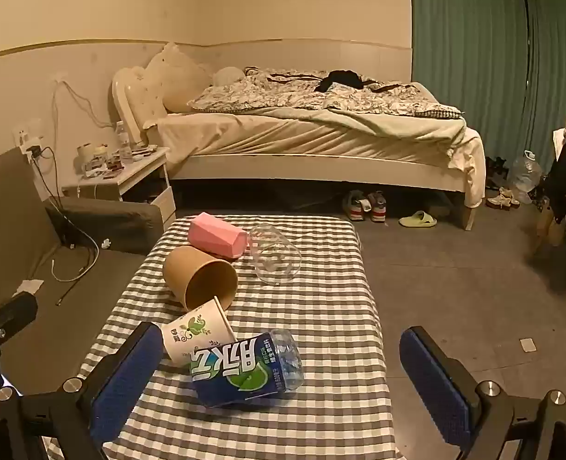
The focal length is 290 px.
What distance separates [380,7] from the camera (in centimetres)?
204.9

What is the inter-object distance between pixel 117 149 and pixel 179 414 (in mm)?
1637

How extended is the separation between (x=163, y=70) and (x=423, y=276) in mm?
2072

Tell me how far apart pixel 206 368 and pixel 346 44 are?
2.930 m

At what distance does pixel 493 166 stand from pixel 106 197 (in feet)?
11.323

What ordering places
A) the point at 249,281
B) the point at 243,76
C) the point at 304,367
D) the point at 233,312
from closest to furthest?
the point at 304,367, the point at 233,312, the point at 249,281, the point at 243,76

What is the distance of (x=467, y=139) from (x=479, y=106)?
185.9 cm

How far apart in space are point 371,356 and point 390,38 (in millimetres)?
2957

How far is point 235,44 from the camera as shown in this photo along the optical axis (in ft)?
7.941

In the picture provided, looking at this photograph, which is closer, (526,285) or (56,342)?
(56,342)

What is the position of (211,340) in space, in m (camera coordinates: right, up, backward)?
(-0.080, -0.122, -0.294)

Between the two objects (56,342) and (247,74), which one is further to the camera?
(247,74)

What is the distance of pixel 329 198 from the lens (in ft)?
5.910

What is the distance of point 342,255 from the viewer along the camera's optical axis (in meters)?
0.498

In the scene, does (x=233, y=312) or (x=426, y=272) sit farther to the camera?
(x=426, y=272)

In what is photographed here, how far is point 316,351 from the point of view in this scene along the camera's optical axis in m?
0.331

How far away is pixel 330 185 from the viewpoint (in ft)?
5.888

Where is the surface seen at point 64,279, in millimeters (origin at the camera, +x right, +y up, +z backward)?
(-724, -155, -727)

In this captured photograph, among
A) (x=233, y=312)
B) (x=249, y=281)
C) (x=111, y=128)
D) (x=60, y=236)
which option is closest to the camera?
(x=233, y=312)

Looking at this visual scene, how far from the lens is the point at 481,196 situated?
4.433ft

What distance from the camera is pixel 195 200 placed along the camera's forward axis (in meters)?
1.835

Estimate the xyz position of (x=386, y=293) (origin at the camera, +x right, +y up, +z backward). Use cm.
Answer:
(43.1, -26.2, -110.8)

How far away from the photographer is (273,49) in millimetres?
2427
